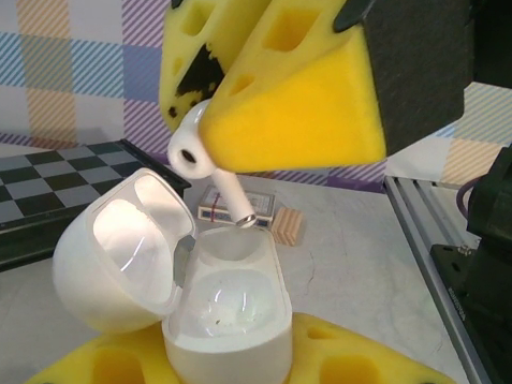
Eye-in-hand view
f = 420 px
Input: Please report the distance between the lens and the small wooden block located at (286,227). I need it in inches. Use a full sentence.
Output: From the lens, the small wooden block located at (286,227) is about 18.8 in away.
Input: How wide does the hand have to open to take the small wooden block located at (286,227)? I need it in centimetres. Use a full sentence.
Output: Width-wise, the small wooden block located at (286,227) comes in at 3.0 cm.
